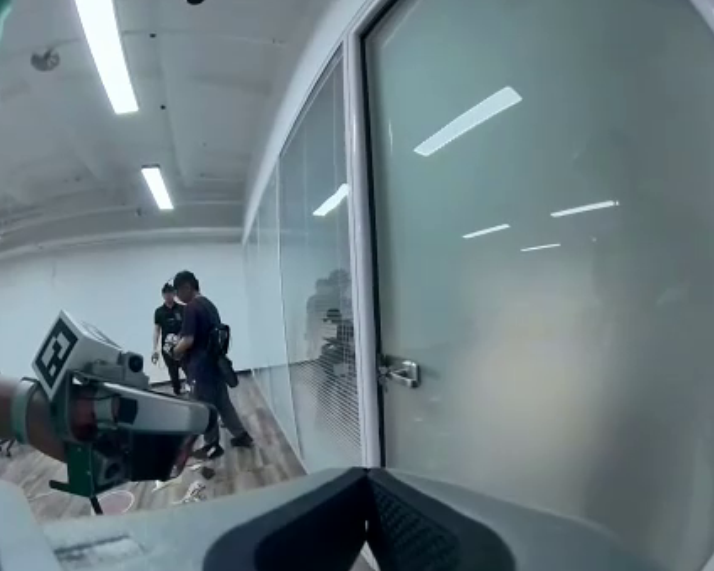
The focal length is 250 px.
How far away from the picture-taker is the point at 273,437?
2.16 metres

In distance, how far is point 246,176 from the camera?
392.3 cm

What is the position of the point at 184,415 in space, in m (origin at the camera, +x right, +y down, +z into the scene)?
(-0.136, 0.093, 0.160)

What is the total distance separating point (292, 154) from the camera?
157.7 cm

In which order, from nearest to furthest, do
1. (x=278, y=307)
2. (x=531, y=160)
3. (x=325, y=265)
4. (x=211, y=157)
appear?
(x=531, y=160)
(x=325, y=265)
(x=278, y=307)
(x=211, y=157)

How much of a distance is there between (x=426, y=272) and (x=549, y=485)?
54.0 centimetres

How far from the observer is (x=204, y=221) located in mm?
4301

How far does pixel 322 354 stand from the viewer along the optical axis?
1.17 meters

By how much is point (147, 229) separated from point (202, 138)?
1907 millimetres

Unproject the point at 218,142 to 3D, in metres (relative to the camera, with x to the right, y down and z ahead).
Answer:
(-1.898, -2.043, 3.254)

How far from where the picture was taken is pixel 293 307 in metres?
1.57

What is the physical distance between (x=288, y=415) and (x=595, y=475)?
2096 mm

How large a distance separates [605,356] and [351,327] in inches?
29.22

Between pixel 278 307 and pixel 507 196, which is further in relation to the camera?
pixel 278 307

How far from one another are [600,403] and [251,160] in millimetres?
4034

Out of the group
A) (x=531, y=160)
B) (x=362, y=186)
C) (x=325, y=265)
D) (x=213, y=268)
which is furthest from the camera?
(x=213, y=268)

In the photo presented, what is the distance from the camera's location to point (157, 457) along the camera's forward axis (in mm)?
159

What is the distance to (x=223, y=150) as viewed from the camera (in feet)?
11.33

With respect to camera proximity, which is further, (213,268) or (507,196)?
(213,268)

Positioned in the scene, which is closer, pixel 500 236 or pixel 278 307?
pixel 500 236

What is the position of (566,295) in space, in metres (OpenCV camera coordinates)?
(0.331, 0.002, 0.339)

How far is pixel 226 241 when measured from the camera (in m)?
4.51

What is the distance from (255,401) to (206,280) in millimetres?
2387
